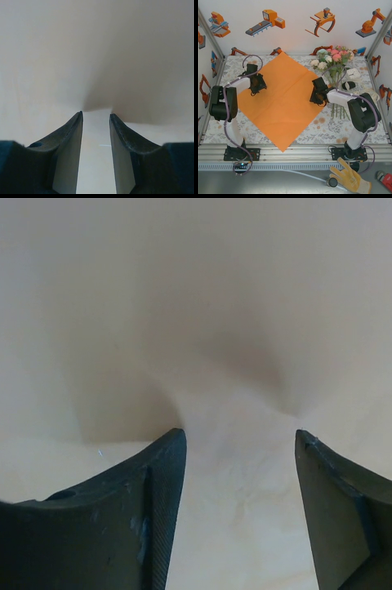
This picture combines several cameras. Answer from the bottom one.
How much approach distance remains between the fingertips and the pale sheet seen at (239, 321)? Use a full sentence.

To be level with the pale sheet seen at (239, 321), the gripper must still advance 3.0 cm.

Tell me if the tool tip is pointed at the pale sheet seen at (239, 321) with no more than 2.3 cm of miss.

no

